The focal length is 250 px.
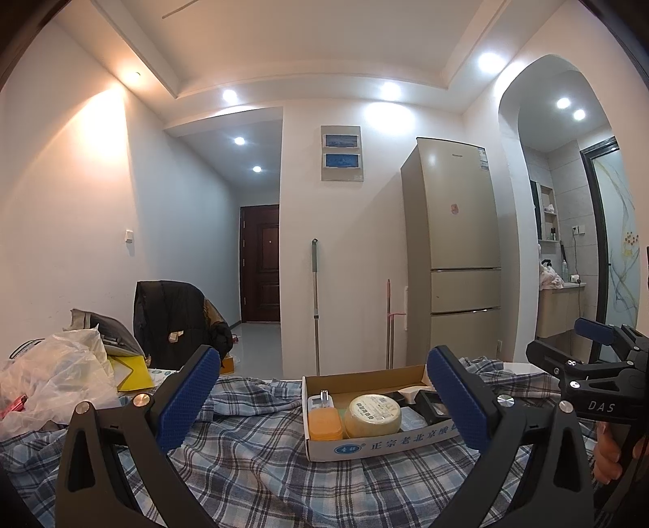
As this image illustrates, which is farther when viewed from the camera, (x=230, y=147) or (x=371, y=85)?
(x=230, y=147)

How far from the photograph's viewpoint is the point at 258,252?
173.81 inches

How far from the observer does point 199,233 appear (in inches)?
113.99

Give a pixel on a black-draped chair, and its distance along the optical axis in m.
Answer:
(179, 321), 1.288 m

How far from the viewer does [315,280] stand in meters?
1.77

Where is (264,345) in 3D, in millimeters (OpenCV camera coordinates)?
(-771, 920, 3063)

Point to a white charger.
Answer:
(321,402)

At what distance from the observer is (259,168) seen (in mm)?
3376

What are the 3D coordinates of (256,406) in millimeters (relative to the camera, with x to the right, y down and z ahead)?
(-113, 221, 364)

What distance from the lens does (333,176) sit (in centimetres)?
179.5

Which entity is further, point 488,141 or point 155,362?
point 488,141

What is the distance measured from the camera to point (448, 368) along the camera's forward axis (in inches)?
3.48

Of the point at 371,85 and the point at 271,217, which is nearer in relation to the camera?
the point at 371,85

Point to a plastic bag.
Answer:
[53,382]

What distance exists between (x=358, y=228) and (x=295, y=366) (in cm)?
113.2

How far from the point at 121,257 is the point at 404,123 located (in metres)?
2.58

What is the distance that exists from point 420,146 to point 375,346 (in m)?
1.41

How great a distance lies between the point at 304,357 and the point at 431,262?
1.12m

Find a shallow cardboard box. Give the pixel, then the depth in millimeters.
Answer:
(377, 445), 241 millimeters

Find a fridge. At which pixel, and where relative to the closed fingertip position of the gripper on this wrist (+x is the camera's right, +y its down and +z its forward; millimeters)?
(454,252), offset (753, -161, 1164)

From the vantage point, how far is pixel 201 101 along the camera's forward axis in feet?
5.31

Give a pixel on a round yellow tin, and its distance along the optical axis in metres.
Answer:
[372, 414], 0.261 metres

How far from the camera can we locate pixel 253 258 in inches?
173.96
